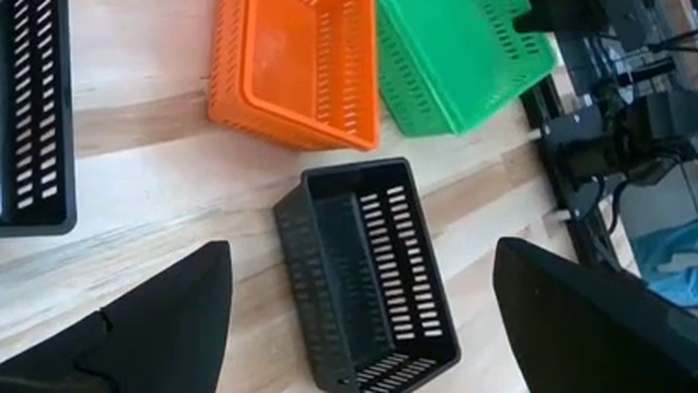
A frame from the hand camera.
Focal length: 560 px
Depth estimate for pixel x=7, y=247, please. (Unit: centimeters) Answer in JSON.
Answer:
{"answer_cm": 27}
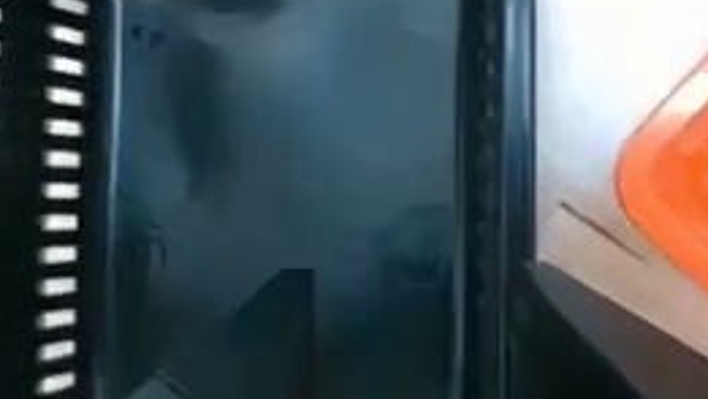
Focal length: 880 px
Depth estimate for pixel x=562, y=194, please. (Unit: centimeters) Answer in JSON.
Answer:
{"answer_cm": 18}
